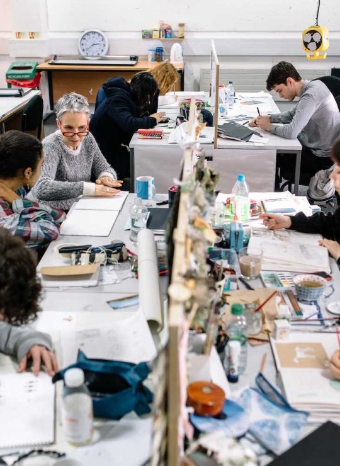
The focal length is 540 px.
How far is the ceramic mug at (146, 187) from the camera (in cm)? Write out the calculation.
Edge pixels: (145, 176), (145, 199)
Real span across the line of sight ≈ 12.0 cm
Apparent span = 199 − 176 = 23 px
Distance from the camera = focal length × real span ÷ apparent span = 540 × 12.0 ÷ 23 = 281.7 cm
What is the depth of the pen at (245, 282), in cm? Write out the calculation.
Edge pixels: (239, 277), (252, 290)
Real span across the line of sight ≈ 6.6 cm
Apparent span = √((252 − 239)² + (290 − 277)²) = 18 px
Distance from the camera = focal length × real span ÷ apparent span = 540 × 6.6 ÷ 18 = 198.0 cm
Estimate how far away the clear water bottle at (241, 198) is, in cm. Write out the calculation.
Edge pixels: (240, 173), (240, 221)
Real span across the line of sight ≈ 22.5 cm
Apparent span = 221 − 173 = 48 px
Distance from the camera = focal length × real span ÷ apparent span = 540 × 22.5 ÷ 48 = 253.1 cm
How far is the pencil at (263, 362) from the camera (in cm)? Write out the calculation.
Edge pixels: (265, 353), (260, 373)
Real span across the line of sight ≈ 5.9 cm
Apparent span = √((265 − 260)² + (373 − 353)²) = 21 px
Distance from the camera = focal length × real span ÷ apparent span = 540 × 5.9 ÷ 21 = 151.7 cm
